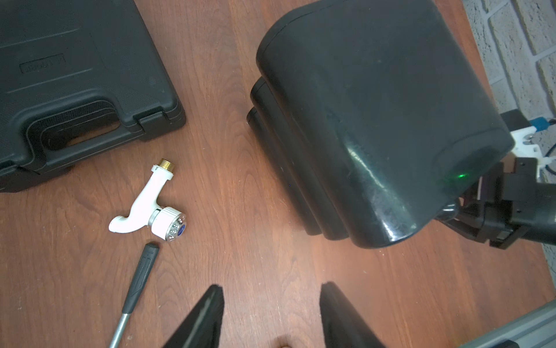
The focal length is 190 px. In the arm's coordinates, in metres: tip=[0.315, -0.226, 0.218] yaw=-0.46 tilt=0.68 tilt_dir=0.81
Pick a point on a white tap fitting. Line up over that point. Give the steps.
White tap fitting: at (165, 220)
Spot straight below the gripper: (242, 238)
Offset right in the image ≈ -0.101 m
Offset up in the image ≈ 0.027 m
Image right, in the arm's axes = (cos(yaw), sin(yaw)) = (cos(-0.46), sin(-0.46)) = (0.896, -0.444)
Image up, in the arm's axes = (-sin(yaw), cos(yaw)) = (0.444, 0.896)
Move = offset right × image right + offset up × image up = -0.101 × (0.896, -0.444) + 0.027 × (0.444, 0.896) = (-0.079, 0.069) m
Goal = tip + move = (0.315, -0.226) + (-0.079, 0.069) = (0.236, -0.157) m
Length of the move = √((-0.079)² + 0.069²) = 0.105 m
Lined up already (within 0.02 m)? 0.105 ≥ 0.02, so no
